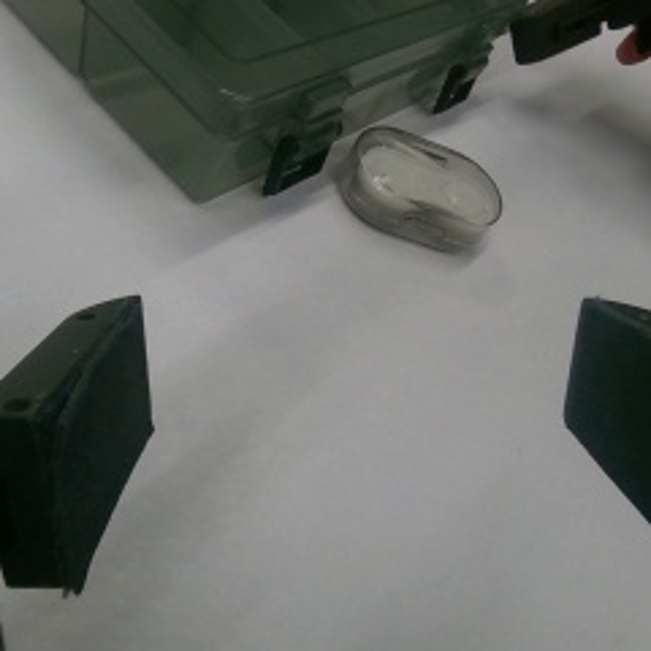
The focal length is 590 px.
What is the length of the box latch seen at [313, 134] at its widest or tallest, whichever is longer? Use a full sentence.
Measured end to end, the box latch seen at [313, 134] is approximately 4.2 cm.
Compute the depth of the box latch seen at [313, 134] in camera coordinates. Use a full sentence.
Seen from the camera, the box latch seen at [313, 134] lies at a depth of 19.2 cm.
